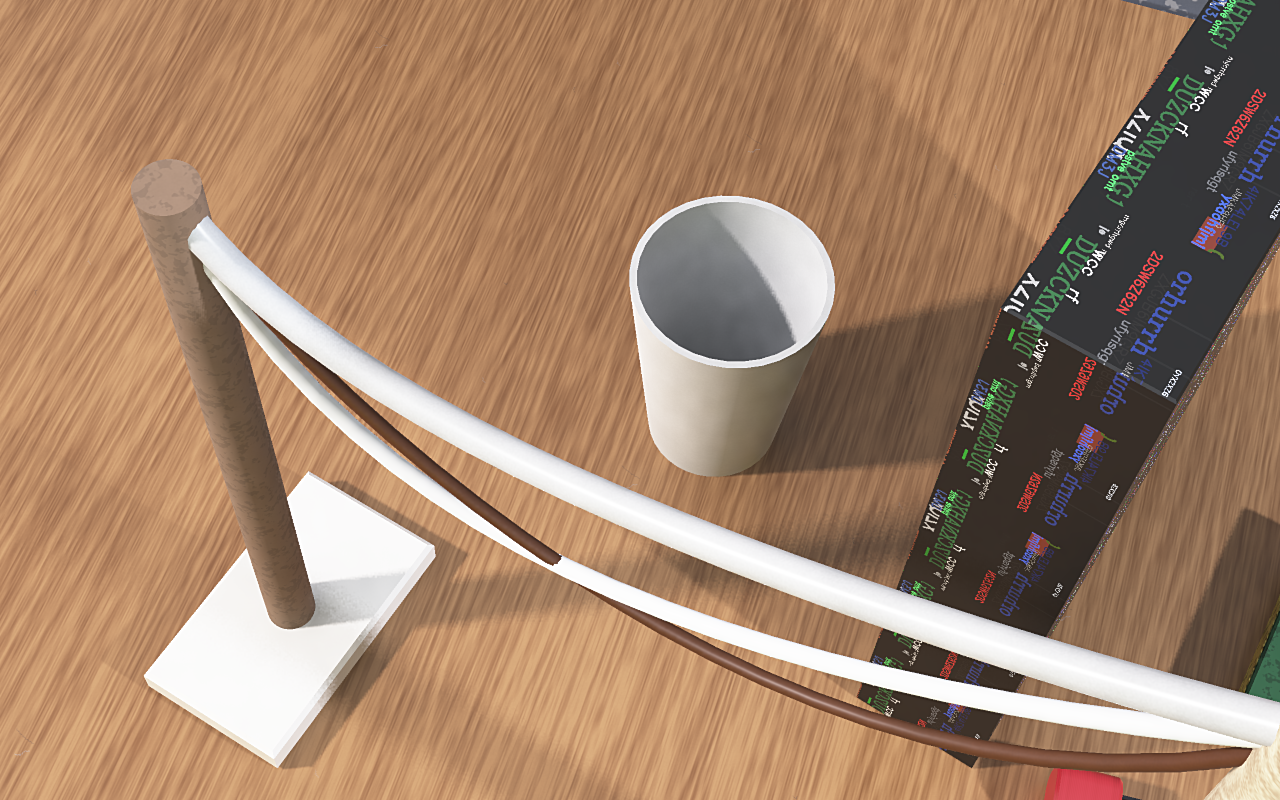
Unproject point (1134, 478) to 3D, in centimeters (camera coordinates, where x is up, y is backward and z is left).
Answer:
(-2.3, -56.3, -14.5)

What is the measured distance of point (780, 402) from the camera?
79.6 centimetres

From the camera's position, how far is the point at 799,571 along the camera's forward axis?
1.651 feet

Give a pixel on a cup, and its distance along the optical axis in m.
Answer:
(725, 310), 0.839 m

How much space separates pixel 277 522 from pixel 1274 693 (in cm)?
40.4

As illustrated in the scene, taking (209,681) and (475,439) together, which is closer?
(475,439)

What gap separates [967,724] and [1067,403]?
238 mm

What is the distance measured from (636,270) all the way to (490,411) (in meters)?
0.13

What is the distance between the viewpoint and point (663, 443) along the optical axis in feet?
2.76

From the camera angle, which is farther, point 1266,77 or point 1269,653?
point 1269,653

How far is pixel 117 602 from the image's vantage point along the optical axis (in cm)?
80.9

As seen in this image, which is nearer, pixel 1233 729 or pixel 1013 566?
pixel 1233 729

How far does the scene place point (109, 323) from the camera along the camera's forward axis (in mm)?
876

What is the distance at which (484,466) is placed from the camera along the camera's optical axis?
847 mm

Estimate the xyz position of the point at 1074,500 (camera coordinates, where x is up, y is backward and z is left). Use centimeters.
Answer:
(-3.1, -59.1, -13.3)

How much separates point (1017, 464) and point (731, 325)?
269 millimetres

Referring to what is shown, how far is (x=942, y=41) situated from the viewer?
977 mm

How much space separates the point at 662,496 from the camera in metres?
0.84
